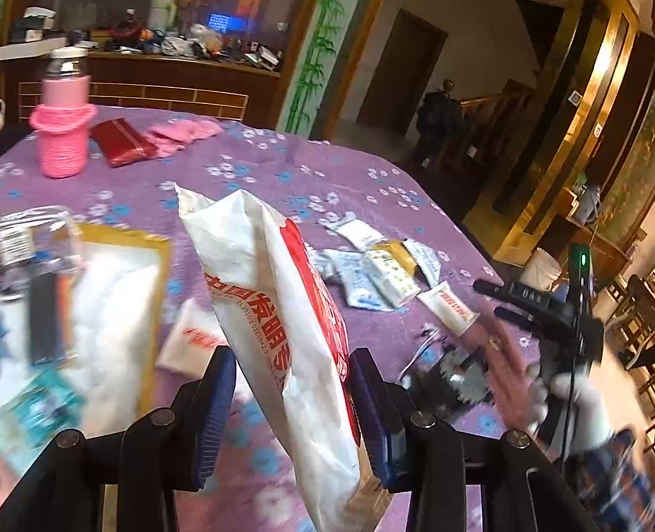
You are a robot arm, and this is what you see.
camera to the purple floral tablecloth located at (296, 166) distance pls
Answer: 61.6 cm
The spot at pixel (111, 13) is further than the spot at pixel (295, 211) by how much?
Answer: 32.4 cm
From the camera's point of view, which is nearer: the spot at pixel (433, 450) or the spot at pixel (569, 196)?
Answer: The spot at pixel (433, 450)
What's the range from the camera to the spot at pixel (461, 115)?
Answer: 287.3 cm
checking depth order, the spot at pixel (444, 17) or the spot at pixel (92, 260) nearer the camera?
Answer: The spot at pixel (92, 260)
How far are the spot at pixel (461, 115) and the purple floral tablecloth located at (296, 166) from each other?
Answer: 297.7 cm
